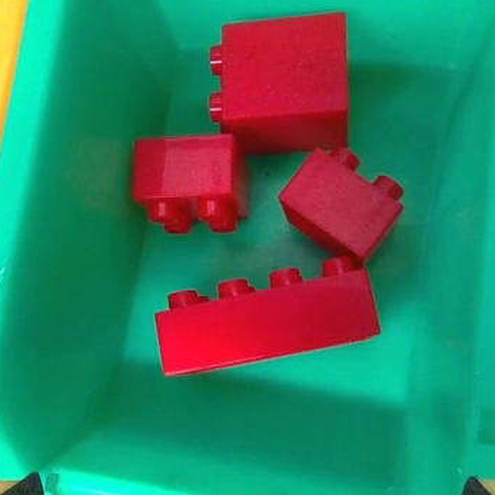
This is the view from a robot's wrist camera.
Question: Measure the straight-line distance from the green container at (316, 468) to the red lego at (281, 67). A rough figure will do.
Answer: about 127 millimetres

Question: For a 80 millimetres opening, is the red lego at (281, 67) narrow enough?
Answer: yes

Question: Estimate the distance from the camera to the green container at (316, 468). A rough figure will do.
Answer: about 185 millimetres

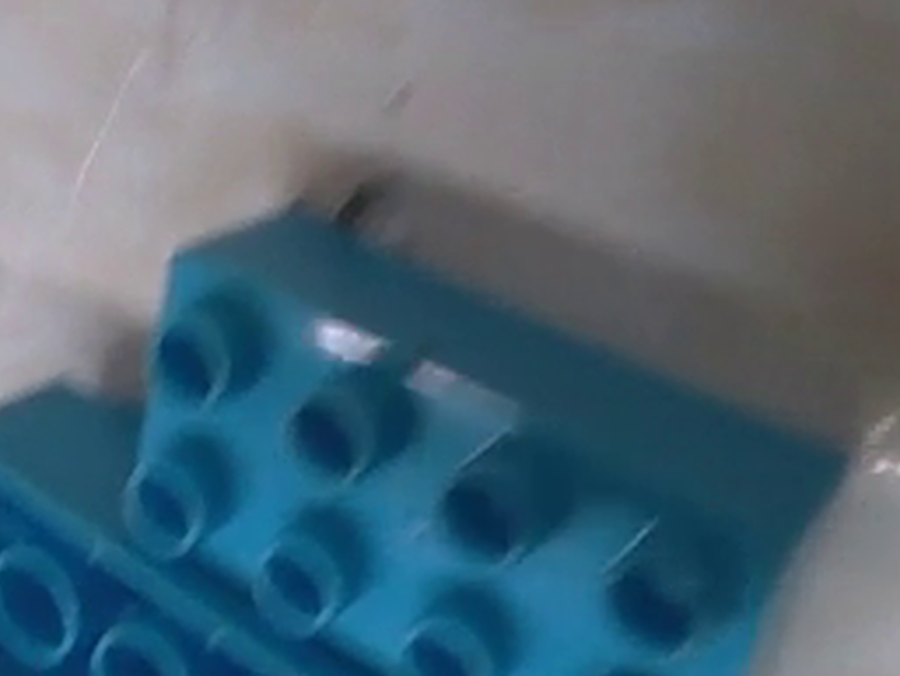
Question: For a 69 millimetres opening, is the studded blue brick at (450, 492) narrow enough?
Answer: yes

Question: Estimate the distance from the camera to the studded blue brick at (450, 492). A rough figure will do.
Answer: about 118 millimetres

